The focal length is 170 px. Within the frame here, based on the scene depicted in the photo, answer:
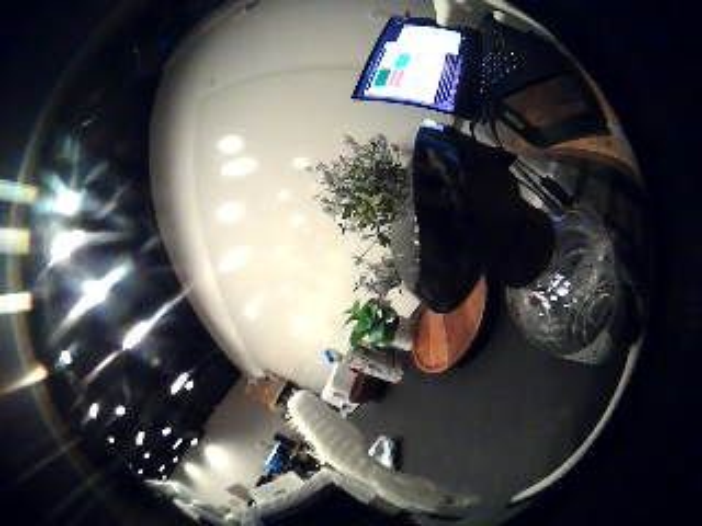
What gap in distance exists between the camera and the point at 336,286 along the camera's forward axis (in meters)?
0.750

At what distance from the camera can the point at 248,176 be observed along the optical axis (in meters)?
0.637

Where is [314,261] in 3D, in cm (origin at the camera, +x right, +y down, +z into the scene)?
(-15.6, 0.7, 73.1)

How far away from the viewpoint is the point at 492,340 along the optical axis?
19.0 cm

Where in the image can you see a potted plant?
(363, 187)

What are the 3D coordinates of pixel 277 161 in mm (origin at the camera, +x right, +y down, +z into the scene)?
(-284, -391, 558)

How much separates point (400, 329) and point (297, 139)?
27.88 inches

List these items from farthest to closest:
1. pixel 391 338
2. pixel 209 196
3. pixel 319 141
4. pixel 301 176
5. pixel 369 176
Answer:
1. pixel 209 196
2. pixel 301 176
3. pixel 319 141
4. pixel 391 338
5. pixel 369 176

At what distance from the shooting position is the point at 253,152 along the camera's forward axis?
1.869ft

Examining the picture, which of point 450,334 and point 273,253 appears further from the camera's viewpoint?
point 273,253

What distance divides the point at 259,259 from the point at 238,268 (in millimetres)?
305

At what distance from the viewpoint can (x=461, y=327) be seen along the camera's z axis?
0.242 metres

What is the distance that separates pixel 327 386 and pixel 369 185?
0.862 meters

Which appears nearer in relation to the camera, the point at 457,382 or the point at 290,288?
the point at 457,382

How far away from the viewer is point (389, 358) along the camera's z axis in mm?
478

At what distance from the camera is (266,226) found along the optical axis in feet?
2.419

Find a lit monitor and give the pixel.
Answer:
[417, 66]

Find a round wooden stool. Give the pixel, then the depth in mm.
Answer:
[446,334], 277 mm

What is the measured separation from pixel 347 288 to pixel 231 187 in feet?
2.602

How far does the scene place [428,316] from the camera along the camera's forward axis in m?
0.389
